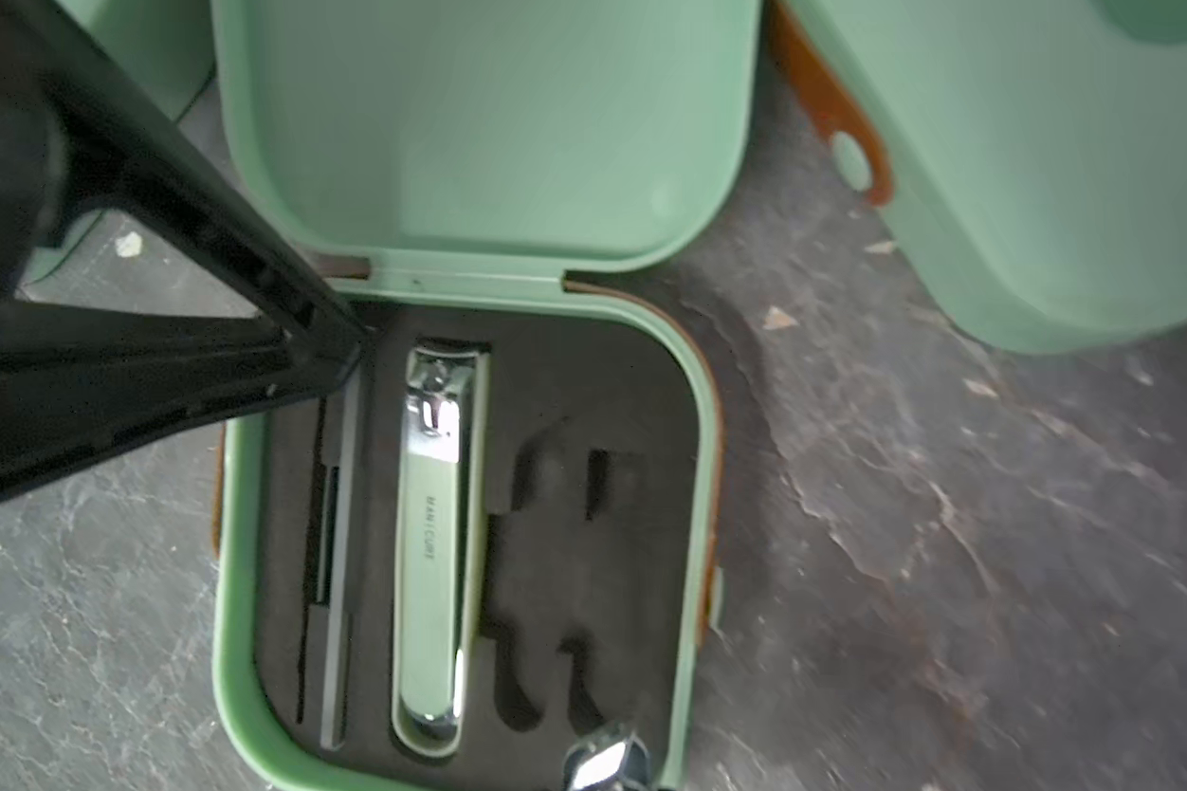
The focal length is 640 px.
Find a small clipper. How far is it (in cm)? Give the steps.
Location: (447, 371)
Endpoints: (431, 757), (447, 344)
Span in the image = √((447 − 431)² + (757 − 344)²) = 413 px
Real span ≈ 8.8 cm
Distance from the camera = focal length × real span / span in the image = 640 × 8.8 / 413 = 13.6 cm
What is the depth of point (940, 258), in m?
0.12
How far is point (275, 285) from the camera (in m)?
0.11
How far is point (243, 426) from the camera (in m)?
0.15
